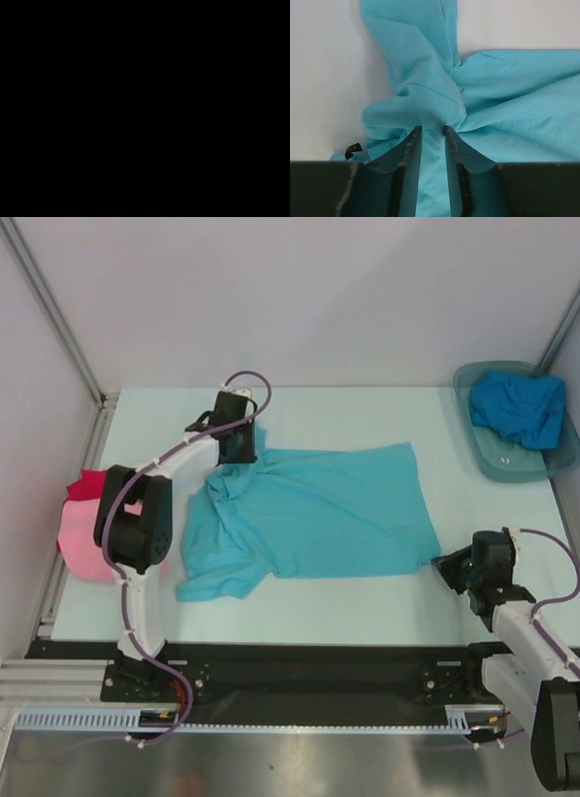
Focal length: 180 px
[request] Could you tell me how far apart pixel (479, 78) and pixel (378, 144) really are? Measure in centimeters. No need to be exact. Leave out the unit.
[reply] 13
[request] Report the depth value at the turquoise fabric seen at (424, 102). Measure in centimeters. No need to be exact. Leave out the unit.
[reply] 15
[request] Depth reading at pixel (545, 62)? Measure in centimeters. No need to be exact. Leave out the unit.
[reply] 20
